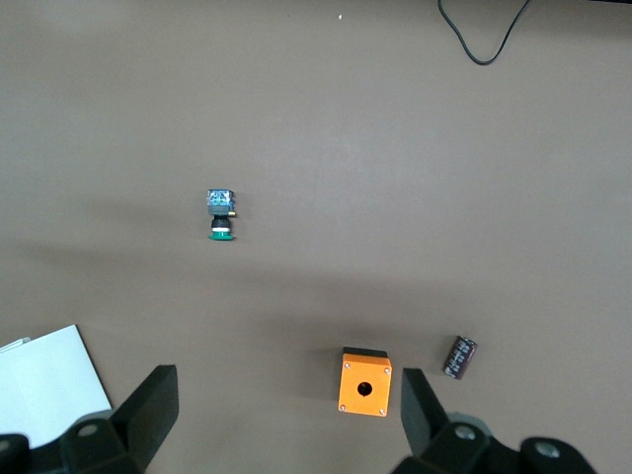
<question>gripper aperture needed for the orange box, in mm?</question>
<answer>71 millimeters, roughly.</answer>
